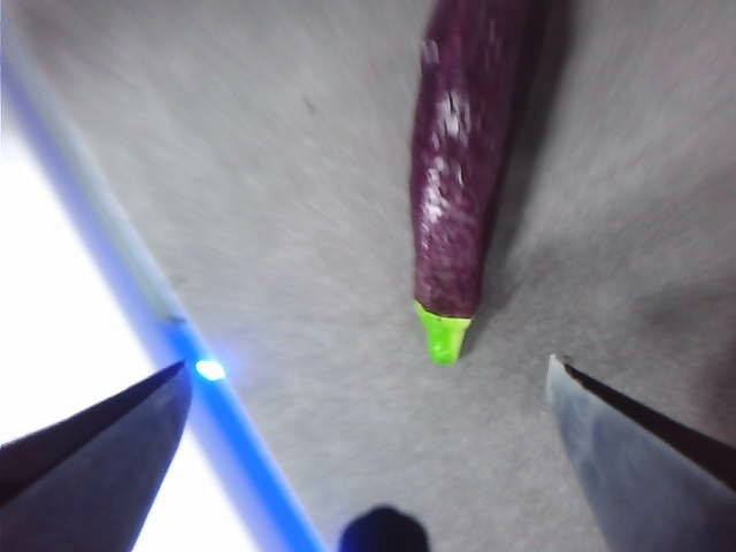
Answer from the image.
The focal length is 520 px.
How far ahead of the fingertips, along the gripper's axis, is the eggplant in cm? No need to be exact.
7 centimeters
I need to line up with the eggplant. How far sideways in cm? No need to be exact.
Right by 3 centimeters
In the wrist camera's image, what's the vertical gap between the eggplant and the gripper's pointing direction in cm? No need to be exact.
Up by 4 centimeters
